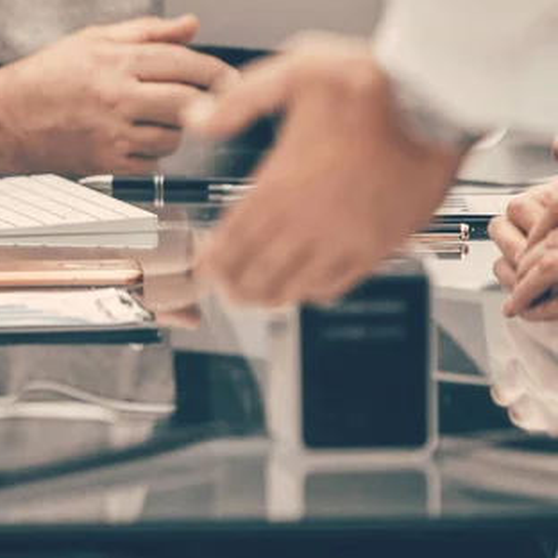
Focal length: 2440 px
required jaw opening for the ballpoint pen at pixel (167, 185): 0.01 m
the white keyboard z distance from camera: 1.63 m
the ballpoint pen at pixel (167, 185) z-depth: 1.74 m
